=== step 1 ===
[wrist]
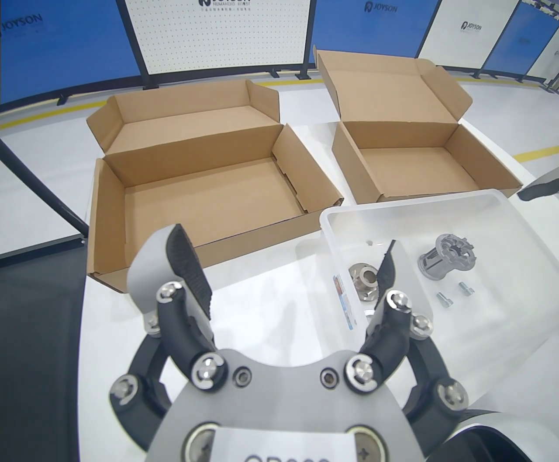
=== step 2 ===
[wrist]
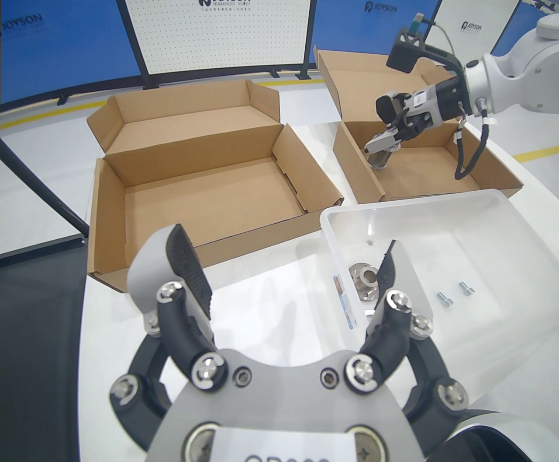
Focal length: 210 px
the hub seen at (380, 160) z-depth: 432 mm
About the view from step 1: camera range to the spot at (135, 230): 335 mm
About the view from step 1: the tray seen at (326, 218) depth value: 253 mm
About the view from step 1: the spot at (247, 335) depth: 267 mm
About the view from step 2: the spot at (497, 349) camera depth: 264 mm
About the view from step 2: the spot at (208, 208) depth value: 369 mm
